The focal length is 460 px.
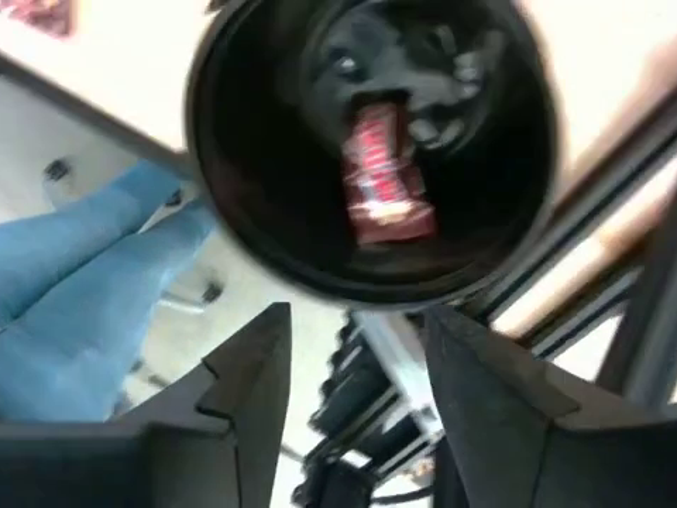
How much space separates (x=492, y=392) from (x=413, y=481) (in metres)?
0.462

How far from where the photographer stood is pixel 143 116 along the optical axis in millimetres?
319

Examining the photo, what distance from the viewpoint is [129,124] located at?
0.325 m

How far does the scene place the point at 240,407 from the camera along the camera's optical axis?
0.211 ft

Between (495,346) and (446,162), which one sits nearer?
(495,346)

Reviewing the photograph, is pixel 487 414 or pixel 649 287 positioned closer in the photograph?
pixel 487 414

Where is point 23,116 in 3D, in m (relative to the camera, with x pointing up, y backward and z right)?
(0.398, -1.291, -0.914)

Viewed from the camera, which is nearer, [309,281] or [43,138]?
[309,281]

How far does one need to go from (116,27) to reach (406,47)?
18.5cm

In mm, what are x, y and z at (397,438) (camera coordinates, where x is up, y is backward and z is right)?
(-175, -439, 55)

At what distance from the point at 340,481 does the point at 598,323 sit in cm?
29.2

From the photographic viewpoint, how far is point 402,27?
248 millimetres

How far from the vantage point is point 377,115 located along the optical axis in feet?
0.824

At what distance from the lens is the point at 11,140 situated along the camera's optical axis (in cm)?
135.3

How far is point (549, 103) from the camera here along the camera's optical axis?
151 mm

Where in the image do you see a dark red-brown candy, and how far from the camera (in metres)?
(380, 178), 0.240 metres

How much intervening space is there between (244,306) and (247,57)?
1386 mm

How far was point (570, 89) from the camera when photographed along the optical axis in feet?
0.830
